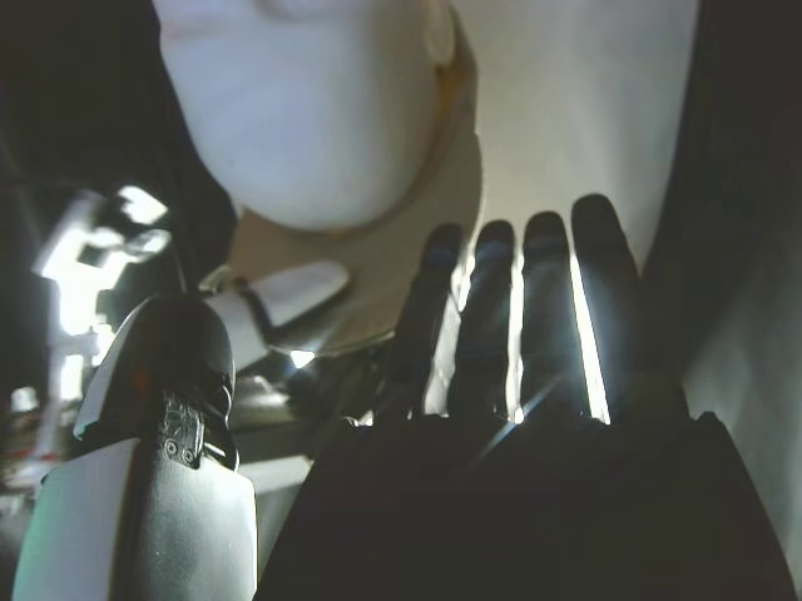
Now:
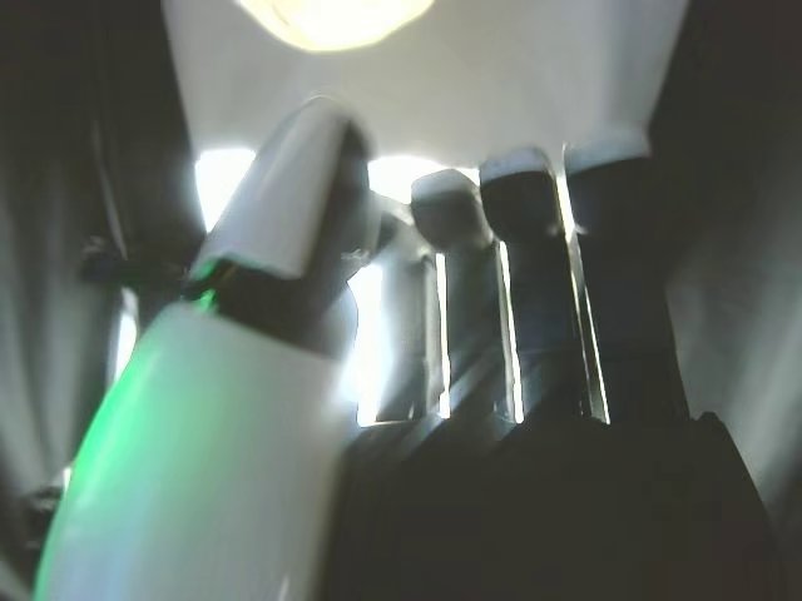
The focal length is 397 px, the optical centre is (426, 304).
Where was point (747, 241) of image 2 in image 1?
[768, 293]
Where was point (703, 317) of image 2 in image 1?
[735, 365]
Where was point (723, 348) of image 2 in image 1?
[760, 398]
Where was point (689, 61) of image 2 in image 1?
[677, 130]
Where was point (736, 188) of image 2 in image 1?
[748, 242]
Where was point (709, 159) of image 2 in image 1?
[716, 215]
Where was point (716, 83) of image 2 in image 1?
[709, 146]
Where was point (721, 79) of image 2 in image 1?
[713, 142]
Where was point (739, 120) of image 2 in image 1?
[740, 178]
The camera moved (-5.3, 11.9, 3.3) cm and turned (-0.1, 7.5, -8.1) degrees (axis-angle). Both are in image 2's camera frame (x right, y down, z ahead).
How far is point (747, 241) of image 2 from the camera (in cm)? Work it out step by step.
In image 1: (768, 293)
Lens distortion: too large to triangulate
Depth ≈ 47.4 cm
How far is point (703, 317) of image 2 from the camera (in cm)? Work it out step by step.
In image 1: (735, 365)
Lens distortion: too large to triangulate
Depth ≈ 53.9 cm
